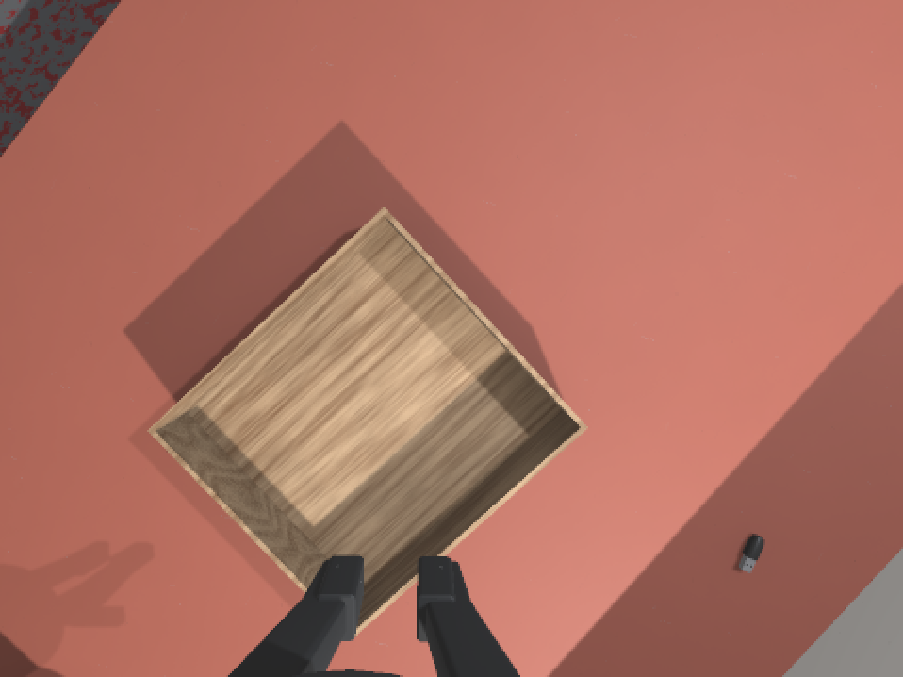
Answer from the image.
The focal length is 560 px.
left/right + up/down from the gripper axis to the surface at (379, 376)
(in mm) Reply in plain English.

Roughly 30 mm left and 1 mm up.

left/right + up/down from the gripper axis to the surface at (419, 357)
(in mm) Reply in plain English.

Roughly 3 mm right and 17 mm up.

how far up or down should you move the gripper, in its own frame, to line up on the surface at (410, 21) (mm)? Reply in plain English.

291 mm up relative to the gripper axis.

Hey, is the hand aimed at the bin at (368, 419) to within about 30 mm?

No

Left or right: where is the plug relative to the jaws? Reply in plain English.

That's right.

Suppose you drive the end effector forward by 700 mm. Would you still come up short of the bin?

No

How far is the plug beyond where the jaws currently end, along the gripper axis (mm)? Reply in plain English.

Roughly 305 mm.

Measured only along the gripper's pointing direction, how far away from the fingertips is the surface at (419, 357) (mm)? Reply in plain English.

315 mm along the approach axis.

